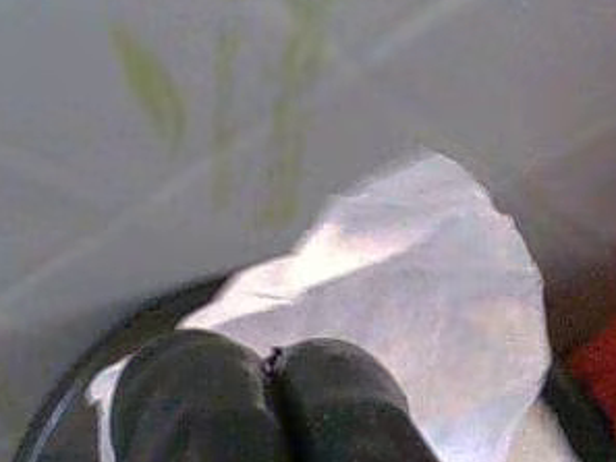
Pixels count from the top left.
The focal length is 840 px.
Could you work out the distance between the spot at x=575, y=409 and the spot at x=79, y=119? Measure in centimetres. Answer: 26.7
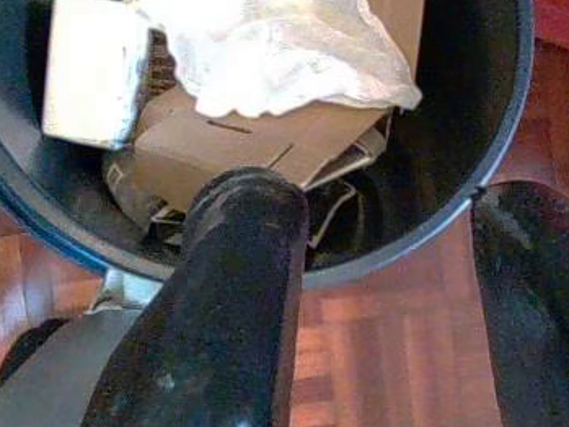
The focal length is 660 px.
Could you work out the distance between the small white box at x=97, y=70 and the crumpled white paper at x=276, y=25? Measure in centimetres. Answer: 12.7
